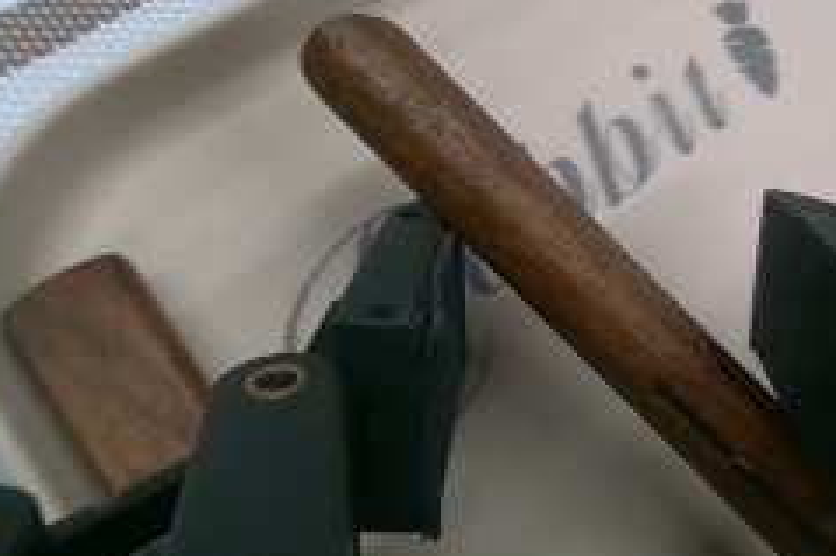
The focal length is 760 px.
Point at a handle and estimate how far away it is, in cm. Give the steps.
Position in the image: (397, 99)
Endpoints: (601, 372), (673, 300)
Size in the image = √((673 - 601)² + (372 - 300)²) = 102 px
Actual size ≈ 1.1 cm
Depth = focal length × actual size / size in the image = 760 × 1.1 / 102 = 8.2 cm
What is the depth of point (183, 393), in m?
0.092
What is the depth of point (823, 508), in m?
0.081
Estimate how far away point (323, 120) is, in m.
0.121
